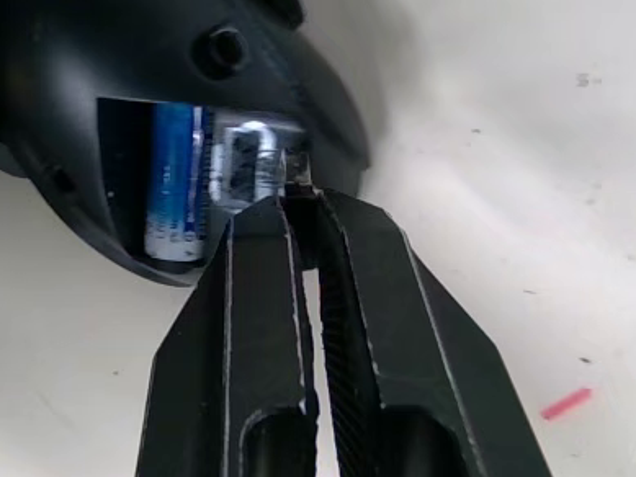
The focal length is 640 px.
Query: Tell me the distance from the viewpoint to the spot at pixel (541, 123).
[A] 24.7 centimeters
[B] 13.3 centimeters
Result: B
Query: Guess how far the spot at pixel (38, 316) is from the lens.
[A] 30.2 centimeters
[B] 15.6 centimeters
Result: B
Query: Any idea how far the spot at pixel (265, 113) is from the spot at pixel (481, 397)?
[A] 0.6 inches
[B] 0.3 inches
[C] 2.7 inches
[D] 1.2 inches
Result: C
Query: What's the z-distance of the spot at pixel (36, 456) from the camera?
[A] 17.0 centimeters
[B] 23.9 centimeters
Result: A
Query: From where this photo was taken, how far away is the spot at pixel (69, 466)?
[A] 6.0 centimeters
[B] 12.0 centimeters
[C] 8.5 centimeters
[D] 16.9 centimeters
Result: D
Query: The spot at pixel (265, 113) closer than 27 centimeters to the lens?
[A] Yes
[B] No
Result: A
